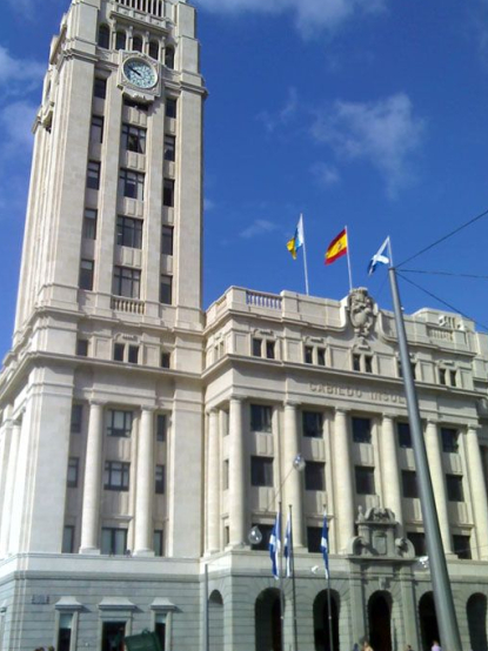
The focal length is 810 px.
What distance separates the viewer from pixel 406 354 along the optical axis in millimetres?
25970

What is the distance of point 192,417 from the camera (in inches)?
2513

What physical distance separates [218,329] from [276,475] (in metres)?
12.5

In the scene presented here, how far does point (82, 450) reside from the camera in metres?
59.4

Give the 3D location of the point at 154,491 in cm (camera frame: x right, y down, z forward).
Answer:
(-668, 1243, 6079)

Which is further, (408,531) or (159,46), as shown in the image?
(159,46)

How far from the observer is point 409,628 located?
58.0m

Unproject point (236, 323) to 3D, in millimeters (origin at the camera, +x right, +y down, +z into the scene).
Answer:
(-545, -138, 62390)

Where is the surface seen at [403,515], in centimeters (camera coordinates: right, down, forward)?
(1240, 1472, 6305)

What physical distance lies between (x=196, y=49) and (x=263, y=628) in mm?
53482

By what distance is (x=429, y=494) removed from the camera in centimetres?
2400

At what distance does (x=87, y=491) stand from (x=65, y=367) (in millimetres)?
9239

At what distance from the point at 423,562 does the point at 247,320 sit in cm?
2253

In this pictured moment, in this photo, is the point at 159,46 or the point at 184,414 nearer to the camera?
the point at 184,414

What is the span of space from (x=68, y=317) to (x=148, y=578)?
65.8 ft

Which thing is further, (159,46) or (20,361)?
(159,46)

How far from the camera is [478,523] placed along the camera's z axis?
65.2 m

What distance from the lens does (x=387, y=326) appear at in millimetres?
69306

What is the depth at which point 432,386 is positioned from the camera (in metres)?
67.4

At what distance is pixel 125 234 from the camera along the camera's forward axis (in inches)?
2694

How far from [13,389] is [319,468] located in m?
25.2
